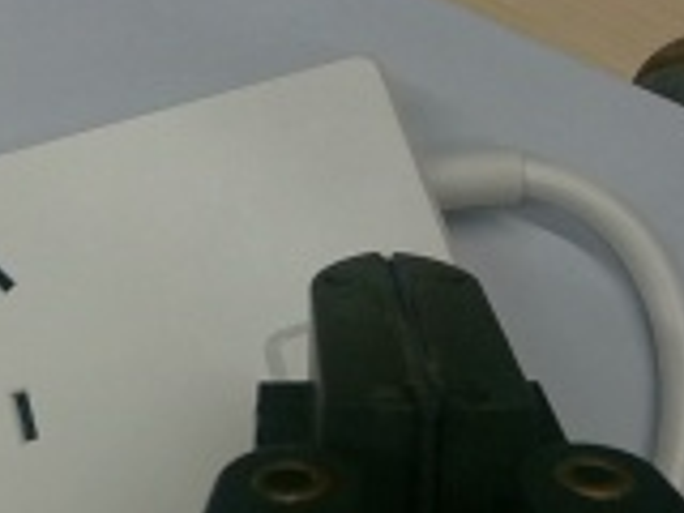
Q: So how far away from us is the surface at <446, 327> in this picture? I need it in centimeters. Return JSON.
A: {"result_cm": 8.8}
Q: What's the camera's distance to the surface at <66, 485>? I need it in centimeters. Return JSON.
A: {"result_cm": 13.5}
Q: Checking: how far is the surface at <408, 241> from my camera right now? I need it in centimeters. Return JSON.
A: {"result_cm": 15.1}
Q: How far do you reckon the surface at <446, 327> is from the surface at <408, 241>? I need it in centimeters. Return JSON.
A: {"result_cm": 6.3}
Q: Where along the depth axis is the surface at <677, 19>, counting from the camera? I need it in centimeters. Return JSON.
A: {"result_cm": 22.2}
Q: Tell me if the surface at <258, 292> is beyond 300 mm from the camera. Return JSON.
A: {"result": false}
